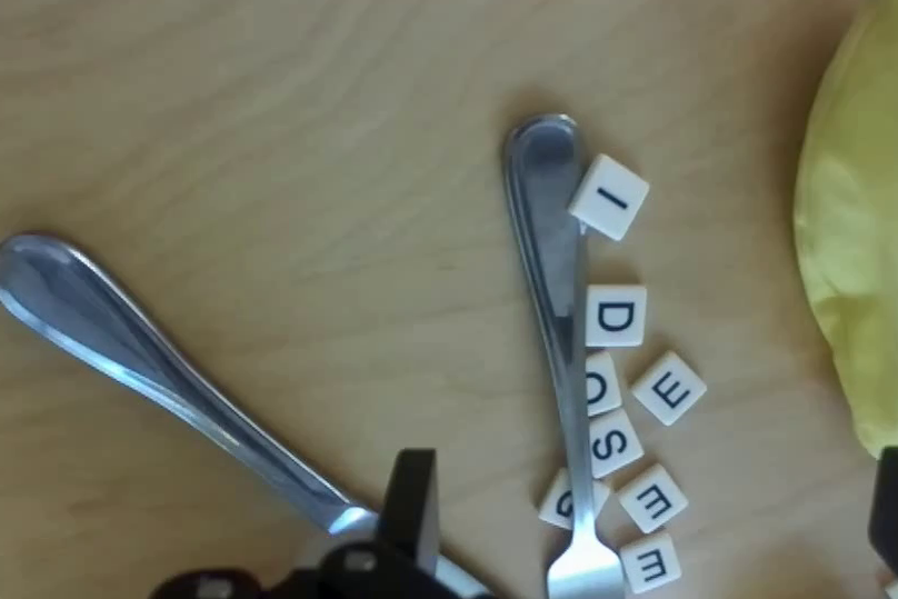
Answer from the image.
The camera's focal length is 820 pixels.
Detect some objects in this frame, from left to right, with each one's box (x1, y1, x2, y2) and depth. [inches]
white letter tile: [539, 467, 611, 530]; 10.5 in
white letter tile: [569, 154, 649, 241]; 9.2 in
white letter tile: [586, 284, 647, 348]; 9.7 in
white letter tile: [586, 351, 622, 417]; 10.0 in
white letter tile: [590, 409, 645, 478]; 10.3 in
white letter tile: [617, 465, 689, 533]; 10.7 in
white letter tile: [620, 532, 682, 593]; 11.0 in
white letter tile: [631, 351, 708, 426]; 10.2 in

